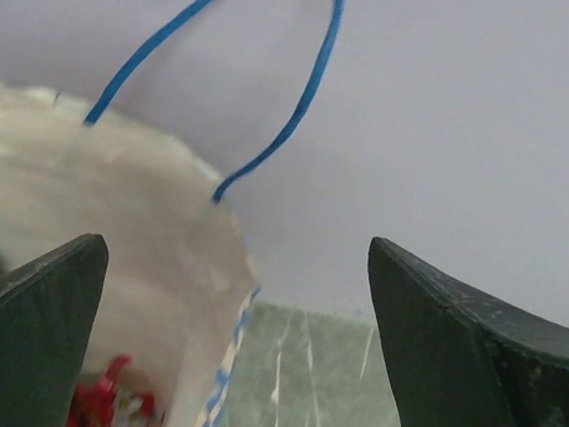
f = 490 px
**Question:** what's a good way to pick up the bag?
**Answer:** grab it by the blue handle and lift gently so the stuff inside doesn't spill.

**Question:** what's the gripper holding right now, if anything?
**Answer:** nothing, it looks empty

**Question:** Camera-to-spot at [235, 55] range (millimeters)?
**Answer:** around 224 millimetres

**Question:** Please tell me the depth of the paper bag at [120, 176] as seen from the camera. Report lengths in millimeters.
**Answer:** around 254 millimetres

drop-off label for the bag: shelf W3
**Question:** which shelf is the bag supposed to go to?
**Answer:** the bag should go to shelf W3.

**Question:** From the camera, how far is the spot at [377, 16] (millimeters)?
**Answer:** around 203 millimetres

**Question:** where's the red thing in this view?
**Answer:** it's inside the pale bag, down near the bottom left.

